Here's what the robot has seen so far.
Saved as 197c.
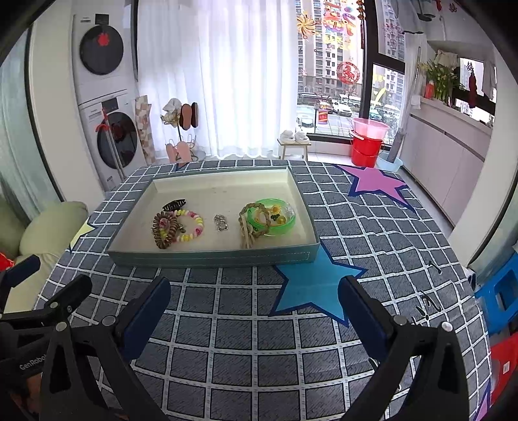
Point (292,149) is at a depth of 1768 mm.
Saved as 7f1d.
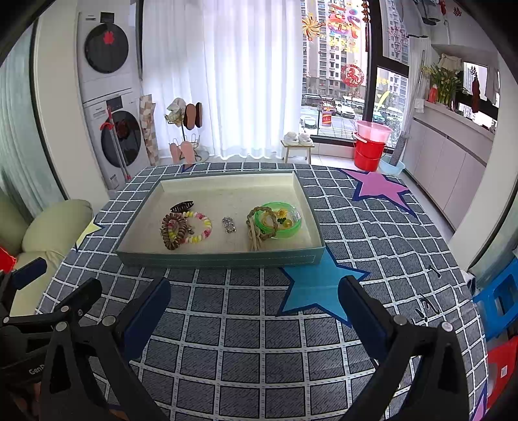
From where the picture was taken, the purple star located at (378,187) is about 404 mm away.
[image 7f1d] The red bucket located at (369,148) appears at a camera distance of 1529 mm.
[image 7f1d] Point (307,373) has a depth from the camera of 149 mm.
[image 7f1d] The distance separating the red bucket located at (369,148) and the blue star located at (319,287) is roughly 1803 mm.
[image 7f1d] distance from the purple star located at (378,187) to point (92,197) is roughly 1282 mm
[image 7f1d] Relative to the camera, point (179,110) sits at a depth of 1522 mm.
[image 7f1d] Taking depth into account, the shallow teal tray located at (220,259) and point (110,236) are 244 mm apart.
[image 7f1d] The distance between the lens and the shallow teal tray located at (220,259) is 240 mm.
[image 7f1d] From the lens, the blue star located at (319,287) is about 228 mm away.
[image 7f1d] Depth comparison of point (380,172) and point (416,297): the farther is point (380,172).
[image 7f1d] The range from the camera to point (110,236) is 307 mm.
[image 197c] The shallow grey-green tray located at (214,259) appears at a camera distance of 233 mm.
